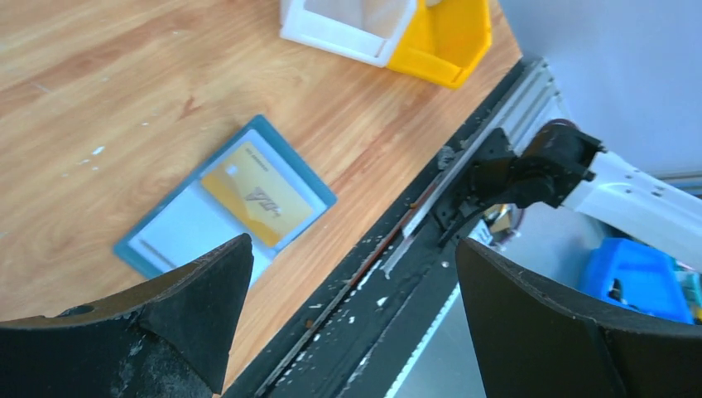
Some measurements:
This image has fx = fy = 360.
Q1. Okay, the black rail at (x=430, y=215) versus the gold card at (x=252, y=192): which one's closer to the camera?
A1. the gold card

Q2. Please tell me whether pixel (x=567, y=183) or the card holder at (x=178, y=233) is farther from the camera.
A2. pixel (x=567, y=183)

Q3. Ranking pixel (x=536, y=137) and pixel (x=474, y=234) by distance from the camera, which comes out farther?
A3. pixel (x=474, y=234)

Q4. From the camera, how far is pixel (x=127, y=213)? A rough figure will do. Don't use digits.
A4. two hundred seventy-one millimetres

Q5. What is the Euclidean distance between the black rail at (x=430, y=215) and pixel (x=474, y=234)? A rough figure will do. Don't use digits.
A5. ninety millimetres

Q6. Am I right that pixel (x=399, y=94) is closer to the camera than pixel (x=544, y=301), or not? Return a boolean.
A6. false

